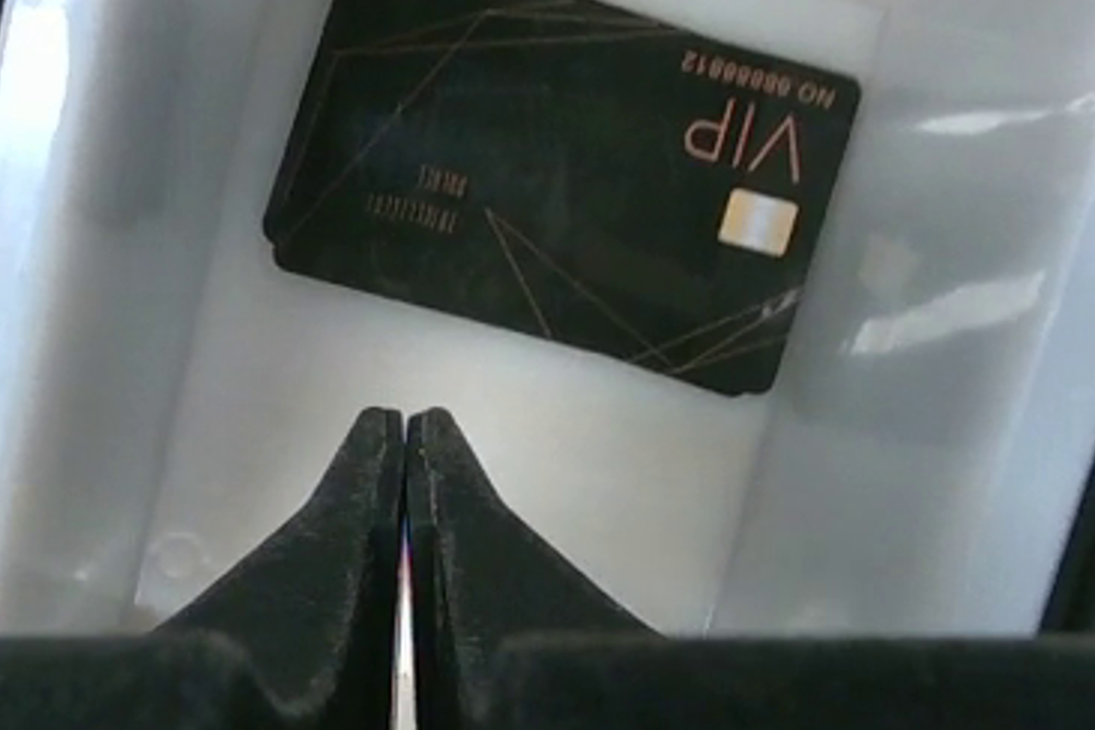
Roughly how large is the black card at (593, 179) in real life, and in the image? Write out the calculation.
Actual span ≈ 8.7 cm
Opposite edges: (307, 91), (813, 248)
Span in pixels = √((813 − 307)² + (248 − 91)²) = 530 px
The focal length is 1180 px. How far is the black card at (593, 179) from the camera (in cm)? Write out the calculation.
Distance = focal length × actual span / span in pixels = 1180 × 8.7 / 530 = 19.4 cm
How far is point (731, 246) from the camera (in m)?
0.192
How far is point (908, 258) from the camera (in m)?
0.149
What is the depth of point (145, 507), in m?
0.198
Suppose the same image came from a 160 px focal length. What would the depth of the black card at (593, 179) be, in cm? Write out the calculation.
Distance = focal length × actual span / span in pixels = 160 × 8.7 / 530 = 2.6 cm
